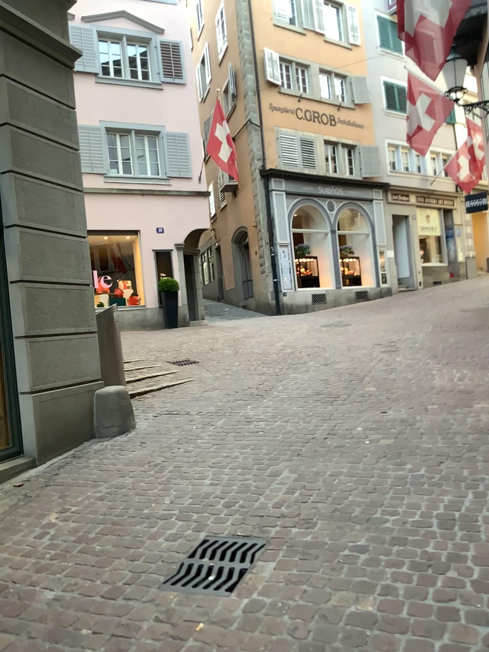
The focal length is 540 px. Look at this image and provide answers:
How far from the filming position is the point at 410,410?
15.8 ft

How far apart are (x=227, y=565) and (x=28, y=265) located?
10.5 feet

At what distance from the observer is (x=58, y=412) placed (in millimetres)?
4910

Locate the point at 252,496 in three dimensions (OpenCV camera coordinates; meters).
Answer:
(0.05, 1.11, 3.38)

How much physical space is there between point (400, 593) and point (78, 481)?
103 inches

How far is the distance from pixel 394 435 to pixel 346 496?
115 centimetres

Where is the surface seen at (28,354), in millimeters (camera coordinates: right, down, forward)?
(-1838, 300, 4598)

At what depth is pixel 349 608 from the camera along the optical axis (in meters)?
2.11

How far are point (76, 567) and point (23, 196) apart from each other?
324 cm

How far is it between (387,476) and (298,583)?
4.06ft

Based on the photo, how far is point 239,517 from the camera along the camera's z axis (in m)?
3.12

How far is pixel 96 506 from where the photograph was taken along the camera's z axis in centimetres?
350

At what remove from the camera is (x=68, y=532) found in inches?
125

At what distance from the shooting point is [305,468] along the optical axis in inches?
146

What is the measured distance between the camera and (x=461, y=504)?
9.36 feet

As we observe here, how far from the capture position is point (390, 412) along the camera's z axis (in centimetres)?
483

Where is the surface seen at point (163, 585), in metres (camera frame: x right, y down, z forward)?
(-0.37, 1.23, 2.47)
